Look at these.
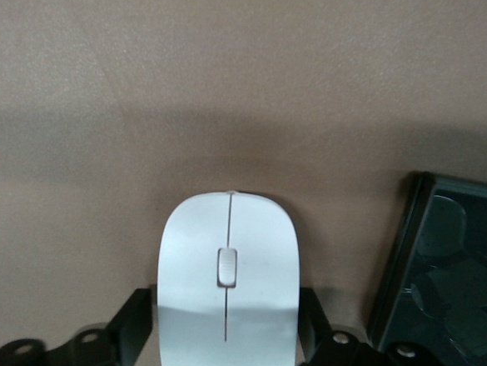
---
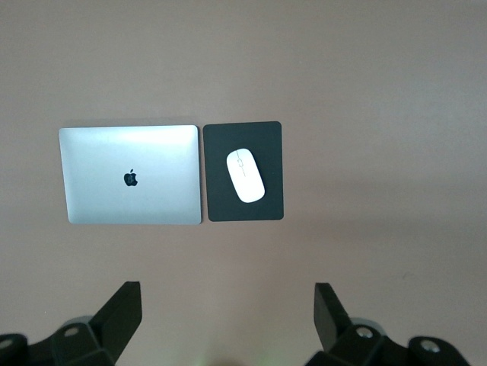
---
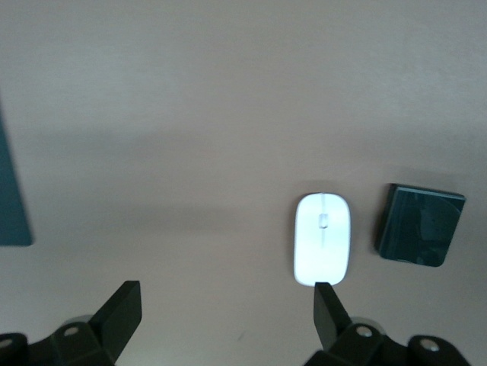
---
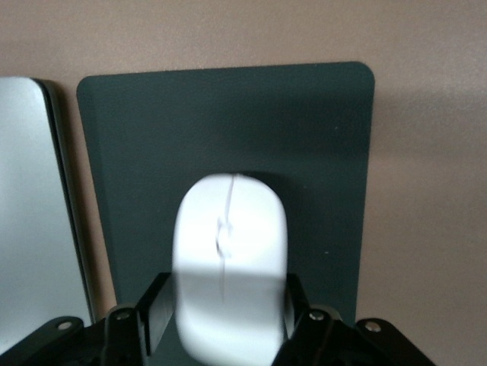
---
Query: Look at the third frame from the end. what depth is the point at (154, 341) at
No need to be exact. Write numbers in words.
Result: seven hundred two millimetres
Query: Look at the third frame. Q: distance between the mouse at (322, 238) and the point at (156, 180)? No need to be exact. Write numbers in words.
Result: one hundred ninety-six millimetres
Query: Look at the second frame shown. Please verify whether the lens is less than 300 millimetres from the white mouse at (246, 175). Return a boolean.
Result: false
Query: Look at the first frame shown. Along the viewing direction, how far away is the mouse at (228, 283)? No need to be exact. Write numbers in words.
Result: one hundred twenty-one millimetres
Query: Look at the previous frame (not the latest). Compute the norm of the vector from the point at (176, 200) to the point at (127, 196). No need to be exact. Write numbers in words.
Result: sixty millimetres
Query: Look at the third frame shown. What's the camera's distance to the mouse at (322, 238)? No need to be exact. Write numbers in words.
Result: three hundred fourteen millimetres
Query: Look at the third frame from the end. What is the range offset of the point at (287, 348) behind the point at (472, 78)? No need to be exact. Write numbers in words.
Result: one hundred eleven millimetres
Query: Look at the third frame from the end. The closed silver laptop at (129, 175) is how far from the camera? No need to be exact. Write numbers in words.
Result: six hundred thirty-two millimetres
